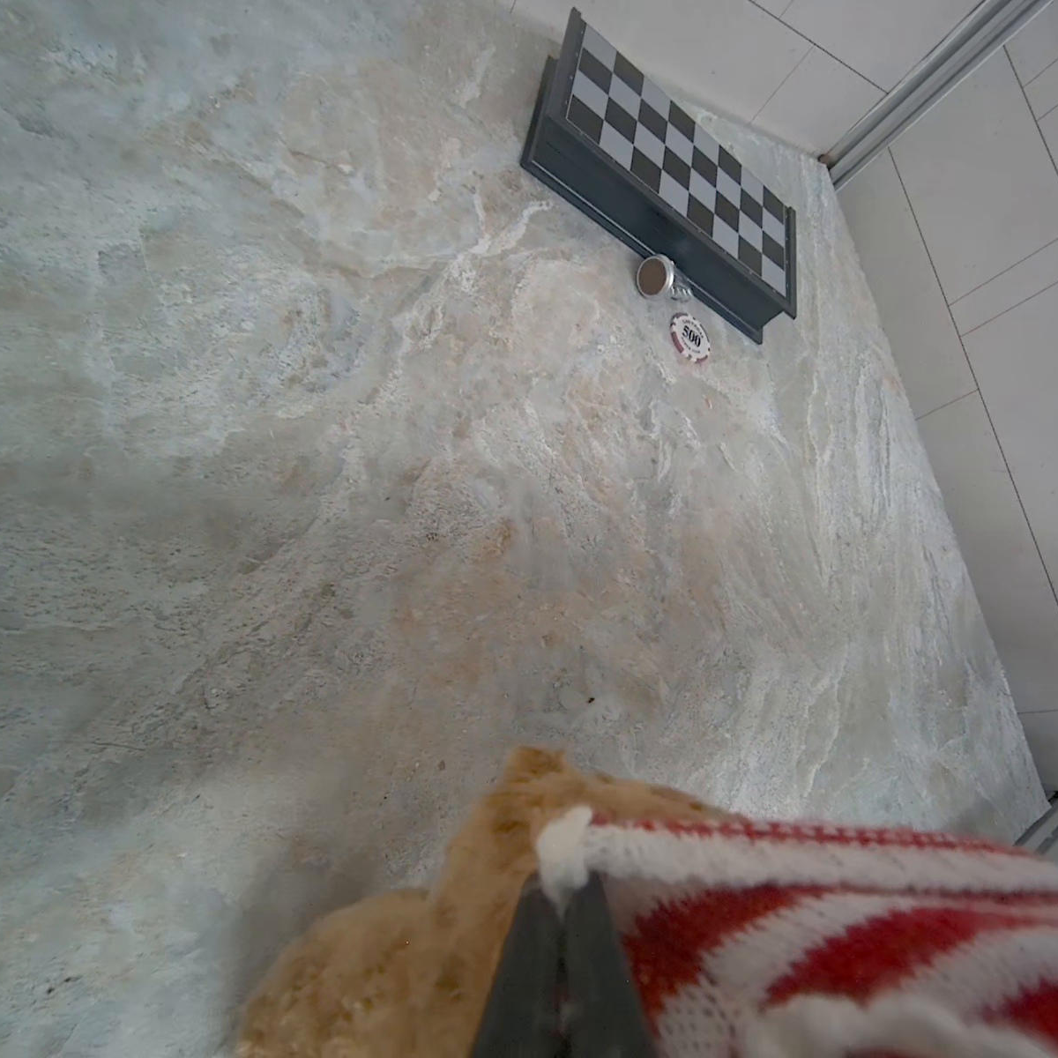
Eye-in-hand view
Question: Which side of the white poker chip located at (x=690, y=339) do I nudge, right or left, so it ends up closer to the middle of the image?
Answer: right

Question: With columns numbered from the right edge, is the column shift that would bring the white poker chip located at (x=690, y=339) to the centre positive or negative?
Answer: positive

